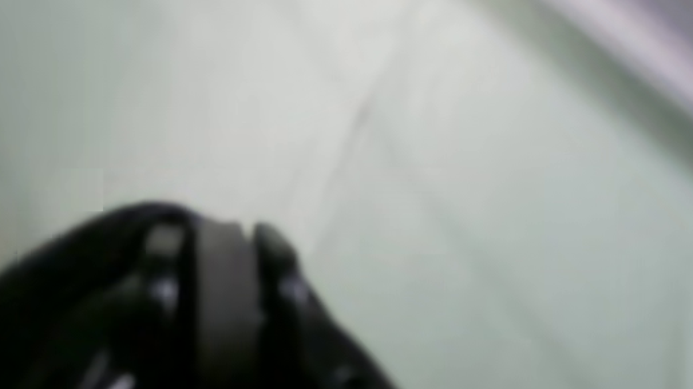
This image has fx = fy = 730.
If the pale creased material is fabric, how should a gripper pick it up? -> Pinch a fold or edge gently.
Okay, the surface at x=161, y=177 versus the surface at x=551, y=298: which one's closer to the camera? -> surface at x=161, y=177
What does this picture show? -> It is a blurry view of a pale, greenish-white surface with faint crease-like lines, a dark shape at the lower left and a pale lilac strip in the upper right corner.
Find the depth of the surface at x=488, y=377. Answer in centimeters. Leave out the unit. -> 39.0
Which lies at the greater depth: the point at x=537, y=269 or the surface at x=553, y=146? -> surface at x=553, y=146
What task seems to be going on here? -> It may be handling or smoothing a piece of cloth, but the view is too blurry to be sure.
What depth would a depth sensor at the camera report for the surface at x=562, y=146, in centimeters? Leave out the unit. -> 52.8
